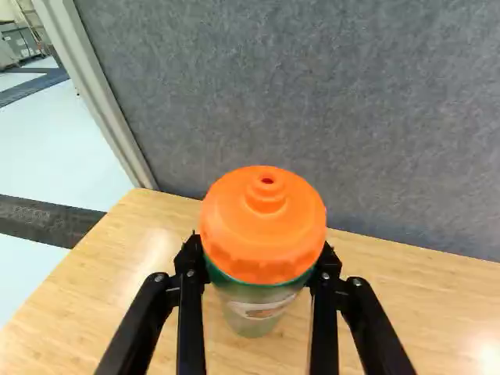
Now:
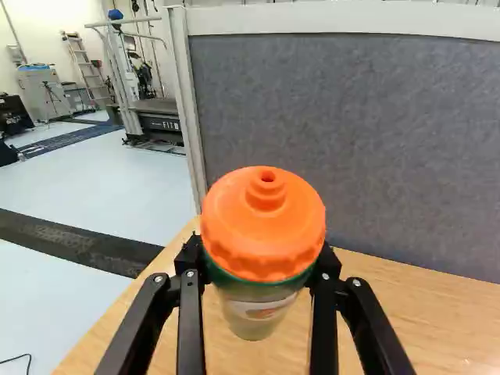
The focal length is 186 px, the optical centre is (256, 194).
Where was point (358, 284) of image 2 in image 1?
on the gripper
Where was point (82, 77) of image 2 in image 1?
[21, 13]
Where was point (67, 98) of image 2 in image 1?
[7, 42]
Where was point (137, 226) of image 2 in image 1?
[102, 195]
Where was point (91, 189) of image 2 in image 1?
[44, 153]
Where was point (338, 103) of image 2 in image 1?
out of view
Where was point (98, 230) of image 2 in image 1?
[56, 202]
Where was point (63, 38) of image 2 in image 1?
out of view
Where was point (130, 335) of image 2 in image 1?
on the gripper
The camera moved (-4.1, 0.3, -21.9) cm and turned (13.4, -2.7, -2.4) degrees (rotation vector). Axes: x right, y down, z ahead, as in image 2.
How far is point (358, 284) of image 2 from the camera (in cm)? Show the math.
Same point in image 1: it moves with the camera, so can't triangulate
Depth ~ 11.8 cm
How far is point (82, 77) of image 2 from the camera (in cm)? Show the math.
Same point in image 1: (21, 13)
Lens distortion: too large to triangulate
Depth ~ 476.5 cm
